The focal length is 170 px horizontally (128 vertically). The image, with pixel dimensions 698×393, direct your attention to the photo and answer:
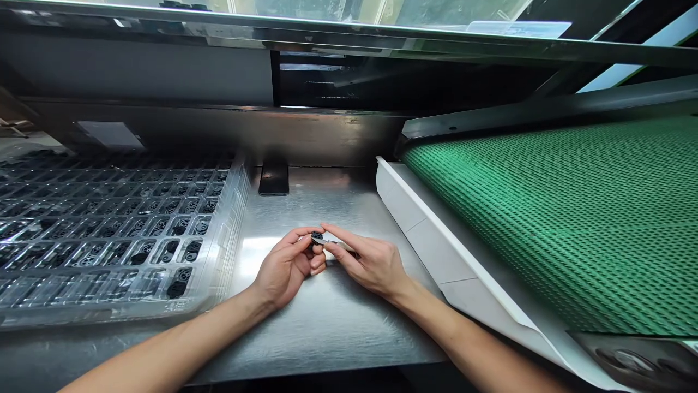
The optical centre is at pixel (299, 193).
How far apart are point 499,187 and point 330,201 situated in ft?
0.958

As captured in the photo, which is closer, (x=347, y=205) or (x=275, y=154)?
(x=347, y=205)

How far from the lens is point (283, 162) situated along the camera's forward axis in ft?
1.866

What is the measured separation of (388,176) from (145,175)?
55.7 centimetres

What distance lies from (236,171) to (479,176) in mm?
456

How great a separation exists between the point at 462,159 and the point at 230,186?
452 mm

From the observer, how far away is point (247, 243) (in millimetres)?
353

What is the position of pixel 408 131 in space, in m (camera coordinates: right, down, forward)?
(0.255, -0.192, 0.397)

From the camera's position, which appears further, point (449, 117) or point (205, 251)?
point (449, 117)

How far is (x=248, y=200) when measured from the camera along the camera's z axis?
17.06 inches

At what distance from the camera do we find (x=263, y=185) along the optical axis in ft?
1.551

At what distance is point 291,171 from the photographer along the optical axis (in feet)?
1.753

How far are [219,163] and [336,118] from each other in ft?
1.051

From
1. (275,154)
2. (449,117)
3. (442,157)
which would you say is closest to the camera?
(442,157)

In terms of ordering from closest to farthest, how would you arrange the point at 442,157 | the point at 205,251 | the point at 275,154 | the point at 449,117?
1. the point at 205,251
2. the point at 442,157
3. the point at 449,117
4. the point at 275,154

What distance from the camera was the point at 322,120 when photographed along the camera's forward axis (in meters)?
0.411

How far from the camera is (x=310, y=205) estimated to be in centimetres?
43.0

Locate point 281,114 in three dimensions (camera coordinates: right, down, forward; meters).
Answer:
(-0.044, -0.248, 0.403)

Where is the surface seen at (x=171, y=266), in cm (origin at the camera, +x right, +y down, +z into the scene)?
(-18.9, 14.1, 24.8)

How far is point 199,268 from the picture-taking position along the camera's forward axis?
23.9 cm

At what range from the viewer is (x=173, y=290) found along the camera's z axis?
0.723ft

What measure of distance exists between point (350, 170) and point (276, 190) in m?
0.275

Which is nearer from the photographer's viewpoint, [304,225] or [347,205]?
[304,225]
